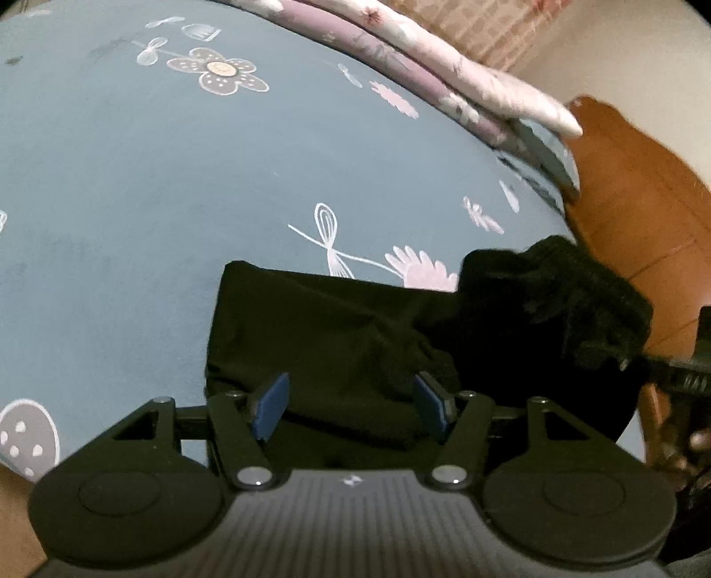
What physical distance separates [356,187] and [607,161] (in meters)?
1.365

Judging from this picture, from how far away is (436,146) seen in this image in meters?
0.683

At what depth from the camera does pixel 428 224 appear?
463mm

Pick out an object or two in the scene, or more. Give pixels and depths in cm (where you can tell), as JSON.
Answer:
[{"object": "blue flowered bed sheet", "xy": [177, 187], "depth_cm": 26.4}, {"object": "black garment", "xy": [333, 320], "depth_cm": 26.5}, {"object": "wooden headboard", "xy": [644, 200]}]

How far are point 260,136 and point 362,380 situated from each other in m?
0.313

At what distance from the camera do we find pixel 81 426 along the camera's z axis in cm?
14.1

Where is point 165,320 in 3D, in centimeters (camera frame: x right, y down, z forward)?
(-13.2, 1.3, 20.7)

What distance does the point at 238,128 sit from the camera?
0.351 meters

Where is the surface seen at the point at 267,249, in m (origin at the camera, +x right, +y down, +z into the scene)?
(-0.076, -0.046, 0.284)

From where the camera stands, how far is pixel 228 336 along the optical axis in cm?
21.6

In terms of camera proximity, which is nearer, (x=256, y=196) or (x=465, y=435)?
(x=465, y=435)

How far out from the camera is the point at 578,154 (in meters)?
1.182

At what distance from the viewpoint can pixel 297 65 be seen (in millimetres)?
558

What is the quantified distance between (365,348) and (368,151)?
13.76 inches

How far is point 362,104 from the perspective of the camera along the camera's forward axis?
59.1 centimetres

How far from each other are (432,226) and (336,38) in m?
0.745

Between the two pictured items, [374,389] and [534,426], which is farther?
[374,389]

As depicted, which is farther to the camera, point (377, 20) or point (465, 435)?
point (377, 20)
